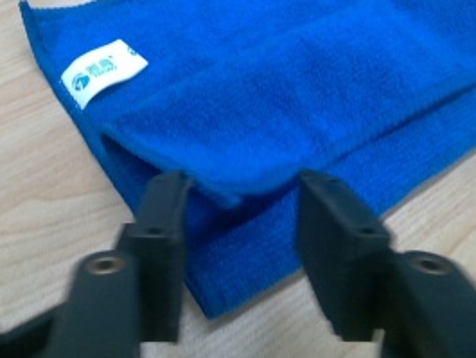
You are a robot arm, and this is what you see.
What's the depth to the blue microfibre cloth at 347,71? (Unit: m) approximately 0.163 meters
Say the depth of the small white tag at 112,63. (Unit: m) approximately 0.167 meters
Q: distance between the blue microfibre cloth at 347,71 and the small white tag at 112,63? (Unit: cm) approximately 10.0 centimeters
